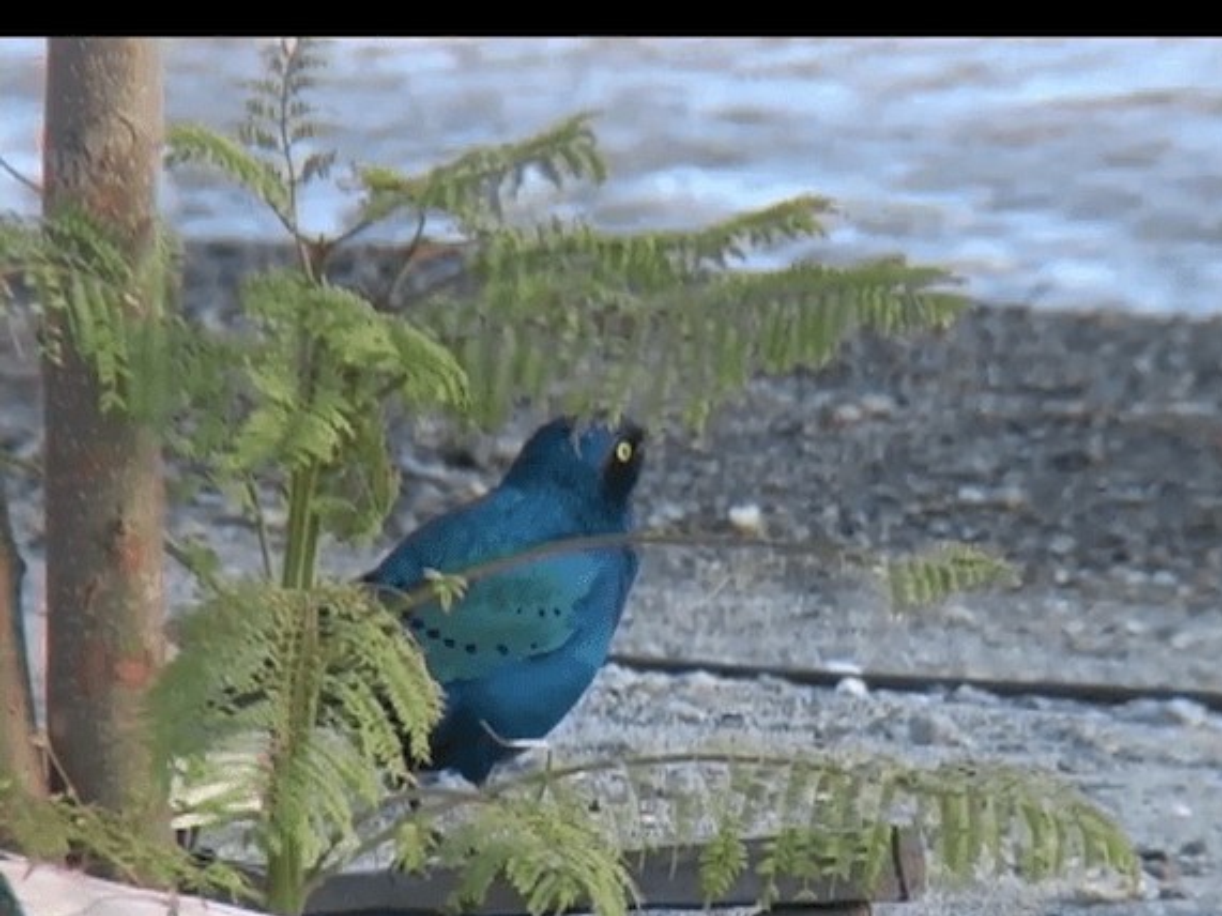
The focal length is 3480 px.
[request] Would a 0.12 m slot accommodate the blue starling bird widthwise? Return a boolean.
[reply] True
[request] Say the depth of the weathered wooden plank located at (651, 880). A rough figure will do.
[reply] About 1.4 m.
